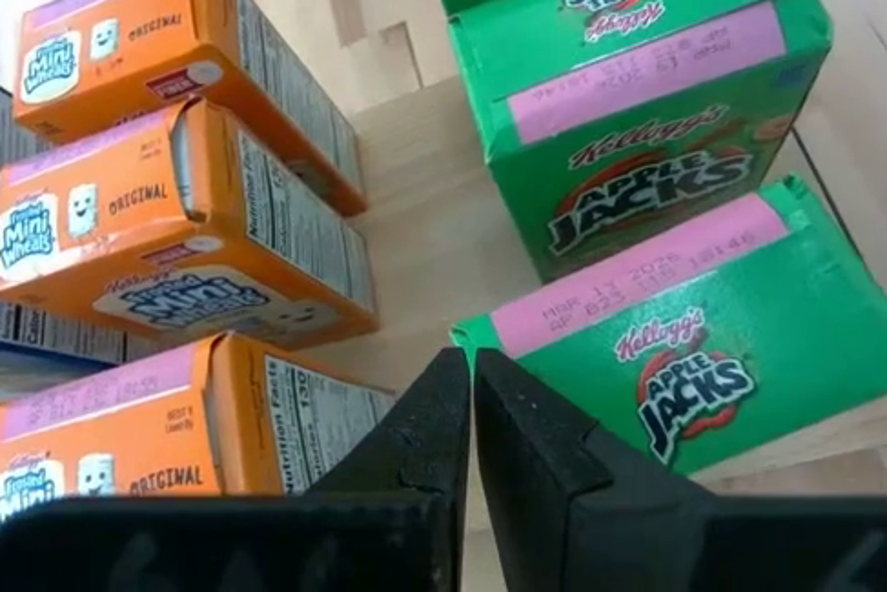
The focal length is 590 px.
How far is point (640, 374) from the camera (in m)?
0.103
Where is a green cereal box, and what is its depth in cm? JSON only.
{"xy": [640, 66], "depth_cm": 12.0}
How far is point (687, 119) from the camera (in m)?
0.130
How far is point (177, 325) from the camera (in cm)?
20.8
